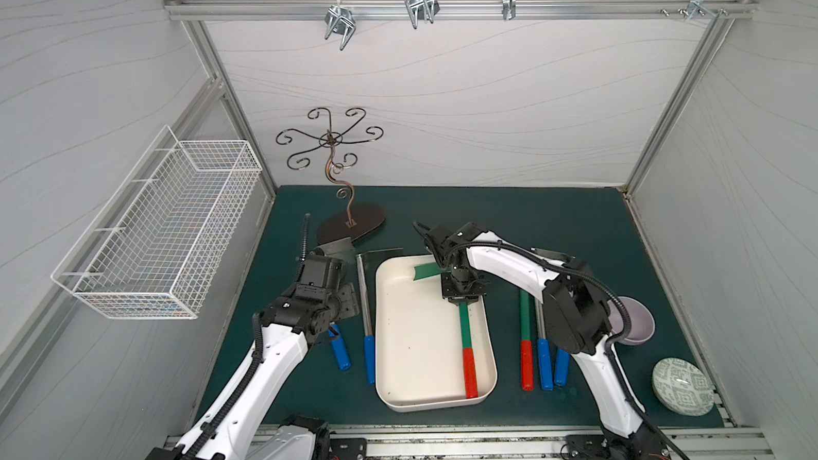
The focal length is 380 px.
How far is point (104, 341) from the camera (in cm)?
62.4
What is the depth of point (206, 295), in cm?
63.6
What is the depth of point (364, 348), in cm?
88.7
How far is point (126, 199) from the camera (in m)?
0.664
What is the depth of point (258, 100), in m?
1.007
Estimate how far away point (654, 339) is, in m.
0.858
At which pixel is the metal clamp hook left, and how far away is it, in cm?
(341, 20), 77.9 cm
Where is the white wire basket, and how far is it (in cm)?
(156, 250), 69.6 cm
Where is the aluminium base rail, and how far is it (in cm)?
(747, 453), 77.7 cm
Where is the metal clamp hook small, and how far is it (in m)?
(509, 9), 0.793 m
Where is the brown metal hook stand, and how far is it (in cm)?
(353, 223), 112.1 cm
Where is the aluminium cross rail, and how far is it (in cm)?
(176, 10), 78.6 cm
